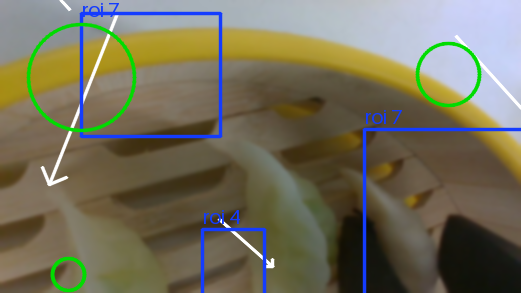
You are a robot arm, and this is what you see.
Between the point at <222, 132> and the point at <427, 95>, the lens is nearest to the point at <427, 95>.
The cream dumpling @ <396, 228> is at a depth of 11cm.
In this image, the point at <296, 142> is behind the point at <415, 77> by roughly 3cm.
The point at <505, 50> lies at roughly 20cm from the camera.
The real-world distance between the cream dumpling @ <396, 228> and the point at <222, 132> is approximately 6cm.
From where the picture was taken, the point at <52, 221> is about 10cm away.
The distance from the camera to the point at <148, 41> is 7cm.
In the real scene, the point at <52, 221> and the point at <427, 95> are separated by 11cm, point to point.
